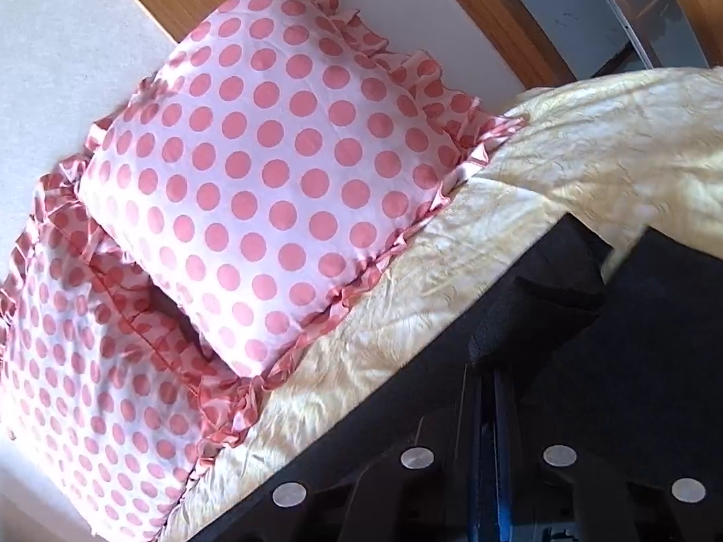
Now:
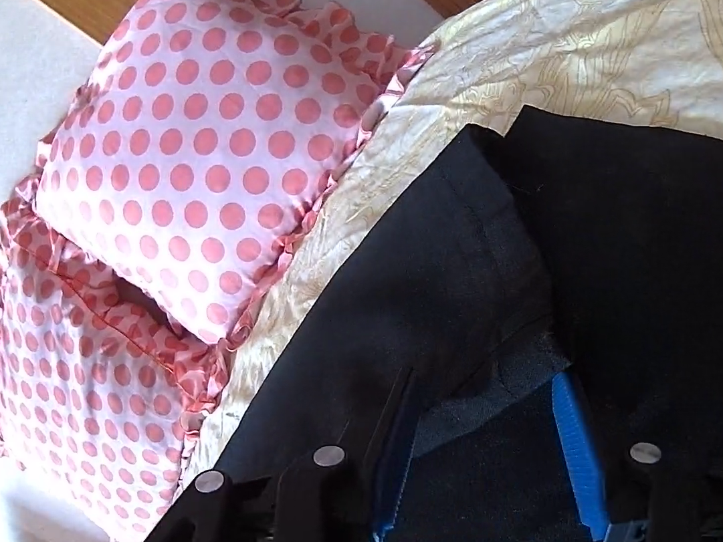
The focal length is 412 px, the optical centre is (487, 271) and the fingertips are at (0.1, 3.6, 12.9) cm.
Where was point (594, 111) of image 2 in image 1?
[716, 247]
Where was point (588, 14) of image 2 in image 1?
[700, 128]
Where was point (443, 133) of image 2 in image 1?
[542, 226]
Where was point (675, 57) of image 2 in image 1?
out of view
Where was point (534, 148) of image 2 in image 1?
[659, 276]
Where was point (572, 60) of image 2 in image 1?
[689, 181]
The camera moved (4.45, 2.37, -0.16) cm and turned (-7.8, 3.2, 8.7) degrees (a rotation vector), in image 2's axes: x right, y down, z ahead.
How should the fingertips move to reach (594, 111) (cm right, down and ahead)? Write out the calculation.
Same point in image 1: (716, 247)
Lens distortion: too large to triangulate
Estimated depth: about 17.8 cm
Right of the camera: about 5.0 cm
Down from the camera: about -7.4 cm
Offset = (right, down, depth) - fingertips = (5.0, -7.4, 17.8) - (0.1, 3.6, 12.9) = (4.9, -11.0, 4.9) cm
Between the fingers? no
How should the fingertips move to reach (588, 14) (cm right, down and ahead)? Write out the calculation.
Same point in image 1: (700, 128)
Lens distortion: too large to triangulate
Estimated depth: about 22.2 cm
Right of the camera: about 6.4 cm
Down from the camera: about -16.5 cm
Offset = (right, down, depth) - fingertips = (6.4, -16.5, 22.2) - (0.1, 3.6, 12.9) = (6.3, -20.1, 9.3) cm
Between the fingers? no
